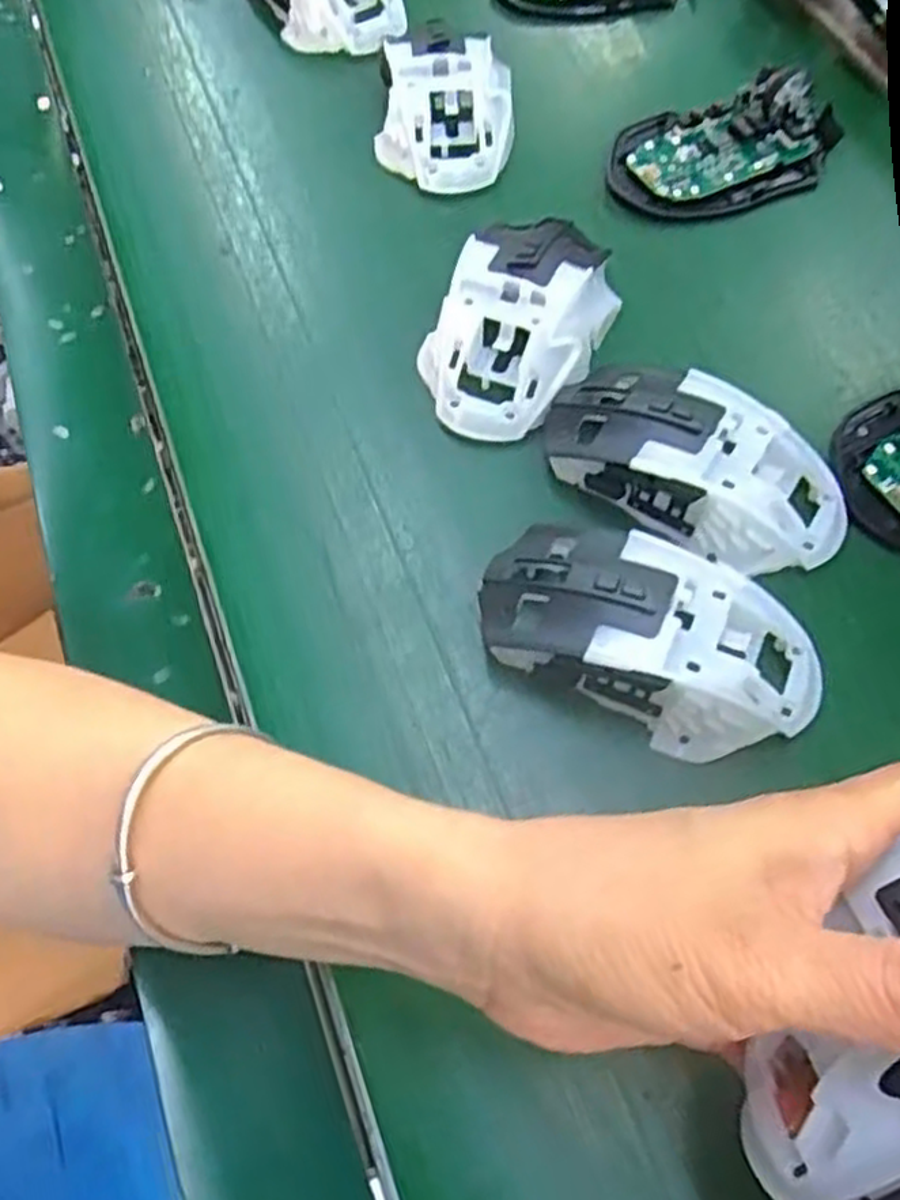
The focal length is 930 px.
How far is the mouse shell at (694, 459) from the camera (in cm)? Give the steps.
Endpoints: (558, 396), (846, 540)
Physical size ≈ 12.0 cm
Size in the image = sqrt((846 - 558)^2 + (540 - 396)^2) = 322 px
Distance = focal length * physical size / size in the image = 930 * 12.0 / 322 = 34.7 cm
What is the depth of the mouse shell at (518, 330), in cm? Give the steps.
Endpoints: (570, 222), (462, 438)
Physical size ≈ 10.0 cm
Size in the image = sqrt((570 - 462)^2 + (438 - 222)^2) = 241 px
Distance = focal length * physical size / size in the image = 930 * 10.0 / 241 = 38.6 cm
